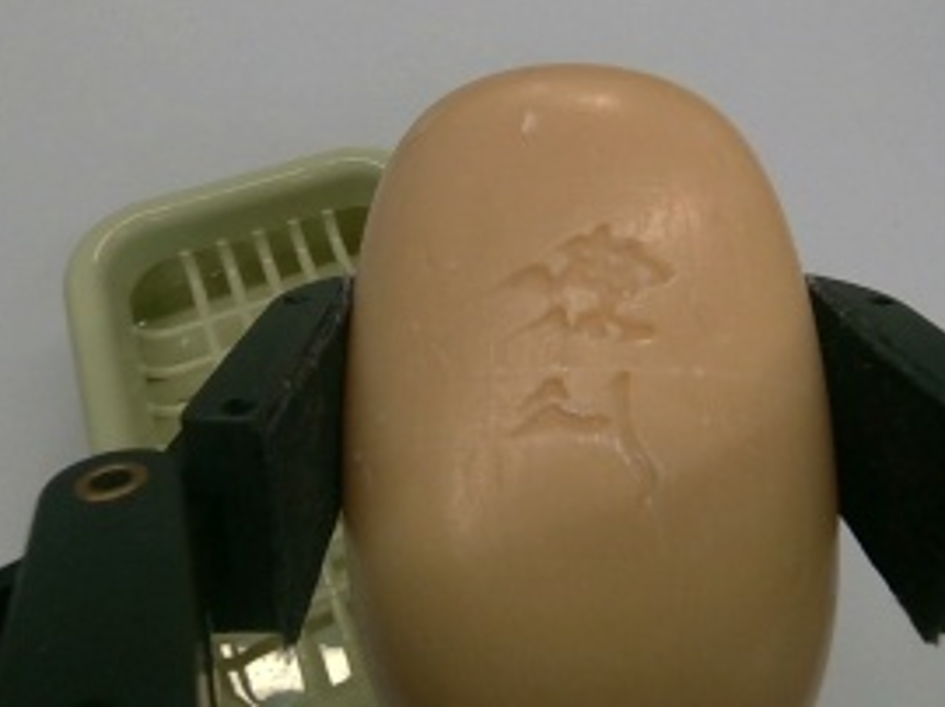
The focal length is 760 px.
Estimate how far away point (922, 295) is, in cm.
21.7
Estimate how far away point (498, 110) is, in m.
0.09
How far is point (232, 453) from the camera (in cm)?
6.6
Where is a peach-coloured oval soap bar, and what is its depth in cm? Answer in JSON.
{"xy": [593, 498], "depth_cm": 7.1}
